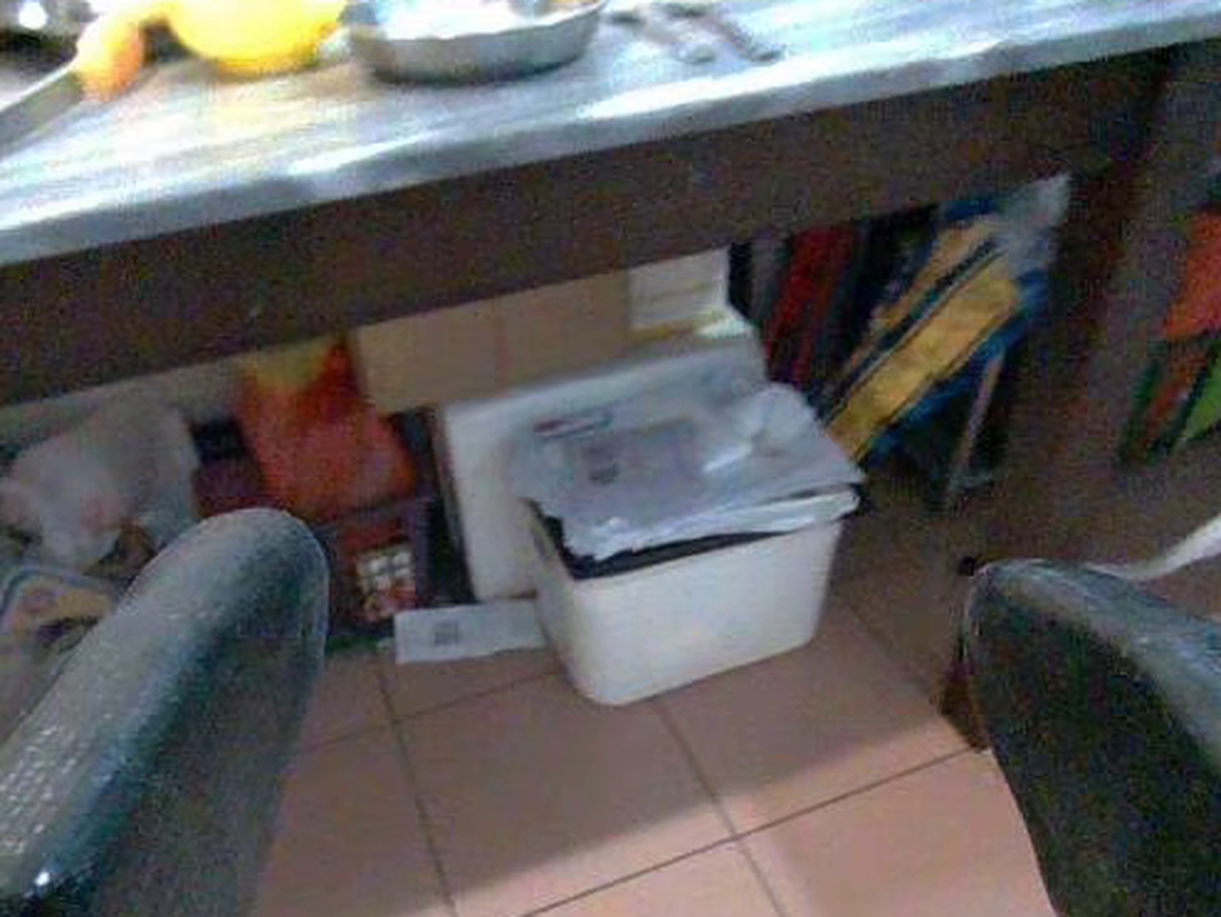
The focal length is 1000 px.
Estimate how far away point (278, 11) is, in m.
0.58
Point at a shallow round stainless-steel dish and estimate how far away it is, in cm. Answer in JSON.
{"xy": [456, 11], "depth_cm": 63.2}
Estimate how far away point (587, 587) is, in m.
1.00
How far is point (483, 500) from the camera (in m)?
1.10
